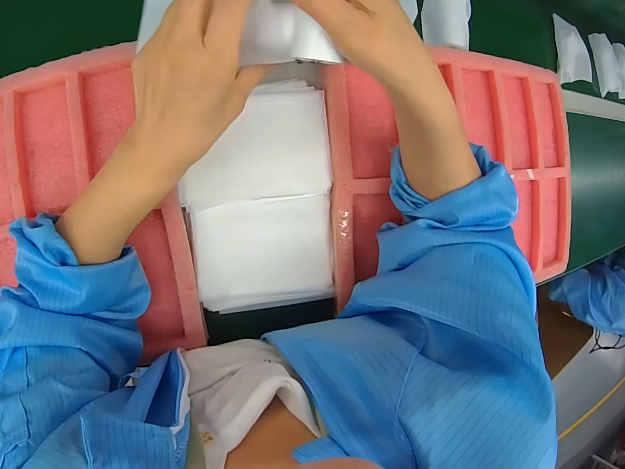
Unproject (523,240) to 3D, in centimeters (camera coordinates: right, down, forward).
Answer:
(33.5, 1.8, 49.6)

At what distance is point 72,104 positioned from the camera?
0.28 metres

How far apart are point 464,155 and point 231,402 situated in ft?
0.88

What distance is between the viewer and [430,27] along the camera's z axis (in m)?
0.41

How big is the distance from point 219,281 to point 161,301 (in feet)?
0.21

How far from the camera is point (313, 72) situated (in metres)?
0.36

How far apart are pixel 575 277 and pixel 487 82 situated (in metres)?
0.79

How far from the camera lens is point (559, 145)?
487mm

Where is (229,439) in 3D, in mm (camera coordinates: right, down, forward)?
(-50, 138, 206)

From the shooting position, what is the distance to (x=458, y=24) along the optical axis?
0.41 m

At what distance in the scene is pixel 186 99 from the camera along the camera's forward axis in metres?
0.20

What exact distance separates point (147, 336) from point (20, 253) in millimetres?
162

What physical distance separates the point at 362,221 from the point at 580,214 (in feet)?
1.81

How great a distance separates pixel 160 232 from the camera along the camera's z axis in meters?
0.34

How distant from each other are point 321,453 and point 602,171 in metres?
0.81

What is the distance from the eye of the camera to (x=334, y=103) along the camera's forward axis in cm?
36.3

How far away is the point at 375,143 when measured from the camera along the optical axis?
1.301ft

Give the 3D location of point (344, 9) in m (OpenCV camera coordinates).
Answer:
(0.021, -0.122, 0.169)
